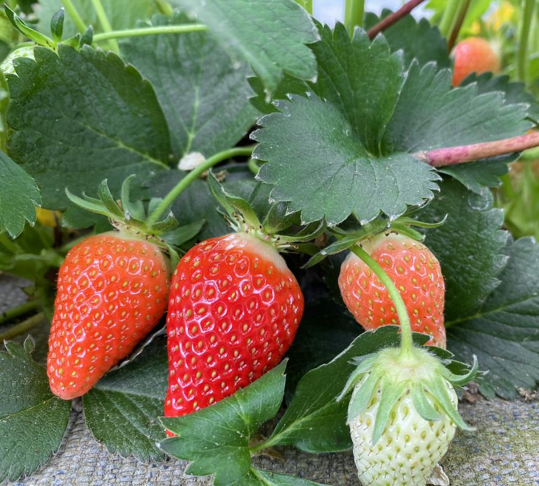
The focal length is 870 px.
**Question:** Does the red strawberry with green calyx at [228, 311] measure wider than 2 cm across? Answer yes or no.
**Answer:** Yes

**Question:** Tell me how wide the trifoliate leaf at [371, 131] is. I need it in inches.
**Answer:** 2.9 in

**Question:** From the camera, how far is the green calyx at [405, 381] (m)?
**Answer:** 0.192 m

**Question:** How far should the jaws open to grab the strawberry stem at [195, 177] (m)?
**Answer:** 0.003 m

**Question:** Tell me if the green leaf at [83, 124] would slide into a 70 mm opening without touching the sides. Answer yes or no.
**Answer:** Yes

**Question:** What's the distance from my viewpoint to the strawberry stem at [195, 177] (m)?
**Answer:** 0.245 m

